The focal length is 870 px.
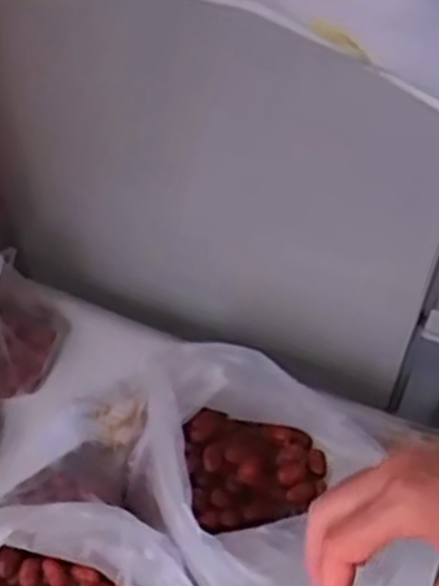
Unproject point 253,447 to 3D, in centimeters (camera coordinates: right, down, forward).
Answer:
(3.3, 15.3, 87.4)

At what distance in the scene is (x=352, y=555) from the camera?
16.47 inches

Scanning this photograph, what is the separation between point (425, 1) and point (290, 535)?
435 millimetres

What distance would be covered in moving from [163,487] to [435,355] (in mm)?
321

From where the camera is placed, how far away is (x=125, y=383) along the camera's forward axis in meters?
0.933

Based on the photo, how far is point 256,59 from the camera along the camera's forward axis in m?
0.784

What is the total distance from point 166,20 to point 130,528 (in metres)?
0.435

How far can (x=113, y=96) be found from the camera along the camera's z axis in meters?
0.833

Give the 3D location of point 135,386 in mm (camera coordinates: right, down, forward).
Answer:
(-89, 99, 923)

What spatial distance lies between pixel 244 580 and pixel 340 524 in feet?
0.962

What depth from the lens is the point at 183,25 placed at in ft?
2.434

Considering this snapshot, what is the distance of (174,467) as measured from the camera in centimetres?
74.8

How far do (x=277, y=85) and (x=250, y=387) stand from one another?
28.5 cm

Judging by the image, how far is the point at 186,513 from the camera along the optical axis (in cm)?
72.5

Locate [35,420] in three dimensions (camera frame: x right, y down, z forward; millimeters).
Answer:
(-196, 136, 923)

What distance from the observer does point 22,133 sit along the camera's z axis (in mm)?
887

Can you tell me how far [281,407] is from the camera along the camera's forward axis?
824mm
